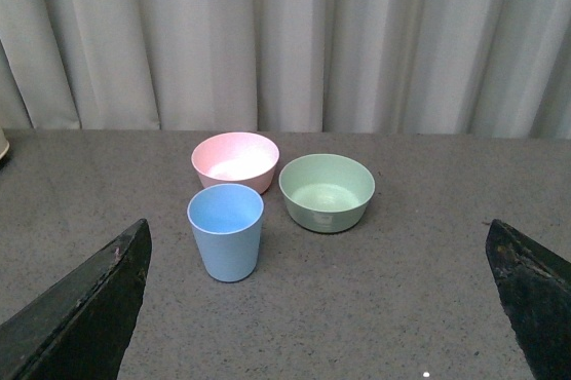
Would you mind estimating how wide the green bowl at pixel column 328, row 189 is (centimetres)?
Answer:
Roughly 11 cm
